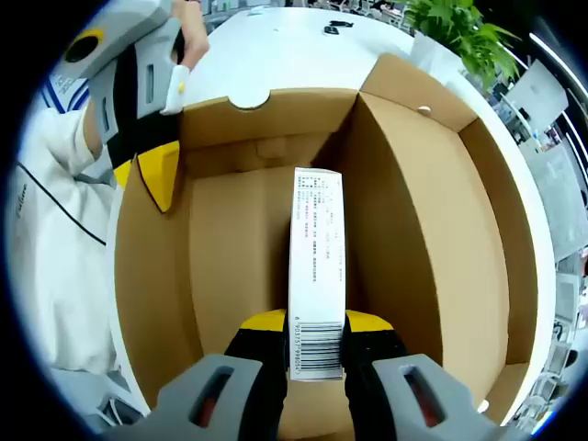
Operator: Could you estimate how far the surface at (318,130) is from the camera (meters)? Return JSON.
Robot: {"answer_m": 0.143}
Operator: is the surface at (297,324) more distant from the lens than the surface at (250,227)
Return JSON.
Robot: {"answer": false}
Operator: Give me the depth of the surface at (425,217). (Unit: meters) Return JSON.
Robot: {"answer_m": 0.084}
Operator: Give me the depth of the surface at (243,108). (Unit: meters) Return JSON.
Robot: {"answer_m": 0.110}
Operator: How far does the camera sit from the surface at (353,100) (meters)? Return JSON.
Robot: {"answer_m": 0.118}
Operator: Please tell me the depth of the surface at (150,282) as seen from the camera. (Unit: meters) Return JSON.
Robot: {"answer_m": 0.085}
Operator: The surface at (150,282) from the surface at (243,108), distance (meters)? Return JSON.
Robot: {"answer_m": 0.129}
